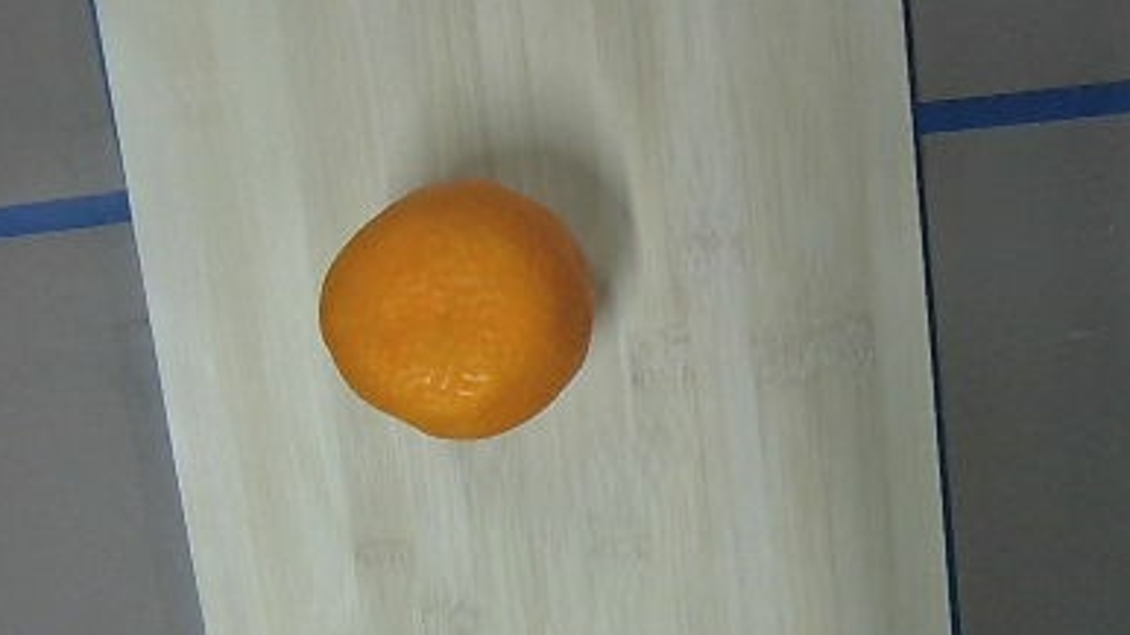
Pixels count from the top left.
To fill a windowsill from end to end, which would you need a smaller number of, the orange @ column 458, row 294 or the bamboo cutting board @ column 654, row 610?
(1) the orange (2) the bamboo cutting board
2

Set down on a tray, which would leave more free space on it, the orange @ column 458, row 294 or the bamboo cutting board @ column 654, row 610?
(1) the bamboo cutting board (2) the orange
2

